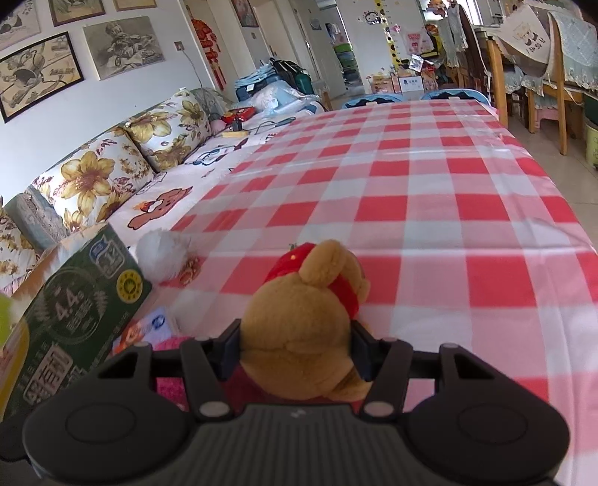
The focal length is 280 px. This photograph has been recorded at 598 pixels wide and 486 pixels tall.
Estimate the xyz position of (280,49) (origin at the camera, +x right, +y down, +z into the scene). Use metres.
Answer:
(-0.222, -2.593, 2.672)

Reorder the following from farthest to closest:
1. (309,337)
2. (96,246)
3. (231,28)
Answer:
(231,28) > (96,246) > (309,337)

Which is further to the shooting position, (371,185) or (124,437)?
(371,185)

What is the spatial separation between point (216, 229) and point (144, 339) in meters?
0.191

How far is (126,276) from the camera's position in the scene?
0.829ft

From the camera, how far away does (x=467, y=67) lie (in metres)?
1.314

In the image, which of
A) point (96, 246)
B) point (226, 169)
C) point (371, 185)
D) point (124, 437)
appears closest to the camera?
point (124, 437)

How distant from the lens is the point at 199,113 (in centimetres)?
124.9

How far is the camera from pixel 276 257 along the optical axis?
258mm

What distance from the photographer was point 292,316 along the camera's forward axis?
108mm

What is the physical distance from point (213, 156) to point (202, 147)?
30.4 cm

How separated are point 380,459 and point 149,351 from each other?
7.0cm

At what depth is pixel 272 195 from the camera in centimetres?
36.9

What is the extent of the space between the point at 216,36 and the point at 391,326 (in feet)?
9.385

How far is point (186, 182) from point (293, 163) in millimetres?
645

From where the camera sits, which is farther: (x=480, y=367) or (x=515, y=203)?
(x=515, y=203)

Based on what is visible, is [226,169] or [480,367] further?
[226,169]

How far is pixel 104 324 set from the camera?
0.221 m

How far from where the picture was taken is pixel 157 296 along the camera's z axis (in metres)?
0.274

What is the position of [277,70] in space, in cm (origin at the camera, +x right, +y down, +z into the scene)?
(-14.1, -127.2, 153.1)

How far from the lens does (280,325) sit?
0.108 meters

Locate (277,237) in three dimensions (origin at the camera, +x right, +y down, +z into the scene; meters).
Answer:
(-0.022, -0.026, 0.284)

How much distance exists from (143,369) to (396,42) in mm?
3986
